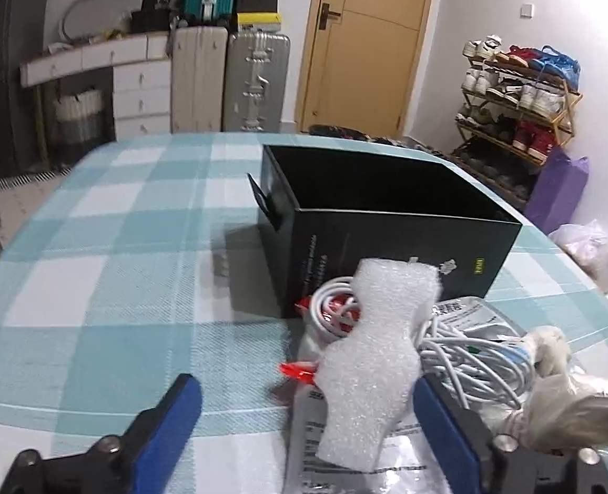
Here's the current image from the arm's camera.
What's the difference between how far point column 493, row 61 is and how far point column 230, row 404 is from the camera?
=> about 45.9 inches
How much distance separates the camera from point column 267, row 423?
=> about 5.3 inches
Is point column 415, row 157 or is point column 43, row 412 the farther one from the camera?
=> point column 415, row 157
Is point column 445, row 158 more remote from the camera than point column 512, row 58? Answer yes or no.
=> yes
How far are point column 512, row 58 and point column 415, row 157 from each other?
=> about 48.7 inches
